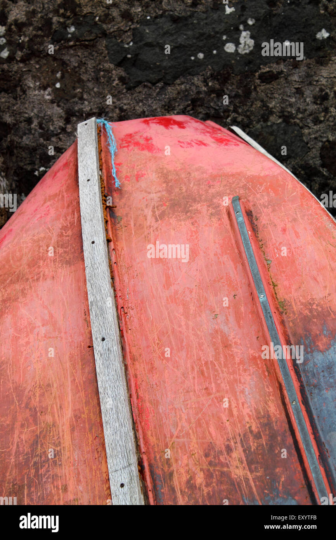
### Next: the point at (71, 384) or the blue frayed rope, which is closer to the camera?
From the camera's viewpoint, the closer of the point at (71, 384) and the blue frayed rope is the point at (71, 384).

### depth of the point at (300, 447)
The point at (300, 447) lies at roughly 94.6 centimetres from the camera.

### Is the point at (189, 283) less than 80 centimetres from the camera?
no

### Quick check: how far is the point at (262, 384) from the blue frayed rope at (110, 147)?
Straight-line distance, the point at (262, 384) to the blue frayed rope at (110, 147): 59.1 centimetres.

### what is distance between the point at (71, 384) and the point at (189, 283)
The vector from the point at (71, 384) to the point at (189, 283) has a length of 26.6 centimetres.

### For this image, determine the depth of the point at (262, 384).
The point at (262, 384) is at a depth of 98.5 centimetres.

